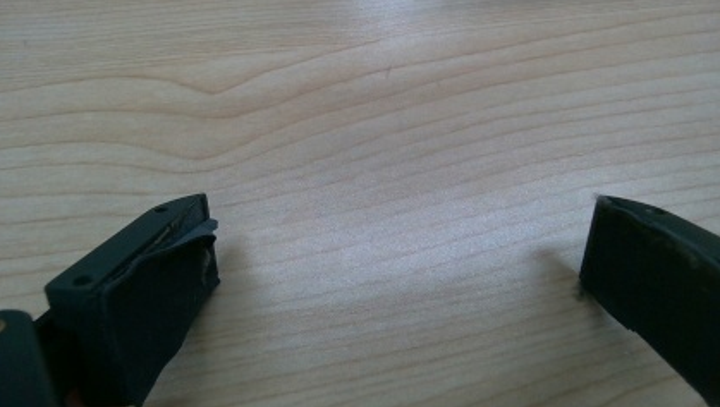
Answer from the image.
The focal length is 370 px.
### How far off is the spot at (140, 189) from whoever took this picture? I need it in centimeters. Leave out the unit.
13.9

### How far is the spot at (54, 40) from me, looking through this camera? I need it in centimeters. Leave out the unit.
16.5

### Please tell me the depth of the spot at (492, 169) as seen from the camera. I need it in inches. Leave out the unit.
5.7

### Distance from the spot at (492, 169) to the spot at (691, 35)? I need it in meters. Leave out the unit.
0.123

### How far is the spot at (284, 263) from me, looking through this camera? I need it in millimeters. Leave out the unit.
130

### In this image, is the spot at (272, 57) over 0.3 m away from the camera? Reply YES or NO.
NO

